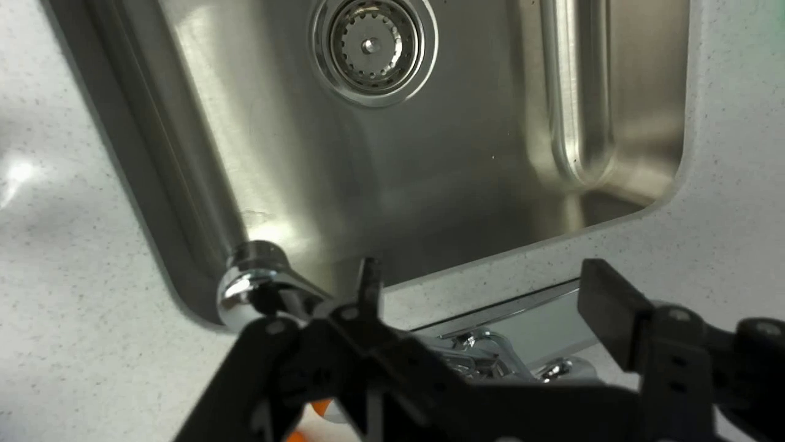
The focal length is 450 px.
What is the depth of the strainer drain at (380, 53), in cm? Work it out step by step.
True size ≈ 11.4 cm
Opposite edges: (314, 53), (435, 53)
Size in the image = 435 - 314 = 121 px
Depth = focal length * true size / size in the image = 450 * 11.4 / 121 = 42.4 cm
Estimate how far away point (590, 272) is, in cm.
15.8
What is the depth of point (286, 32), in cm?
38.9
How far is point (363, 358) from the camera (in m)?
0.10
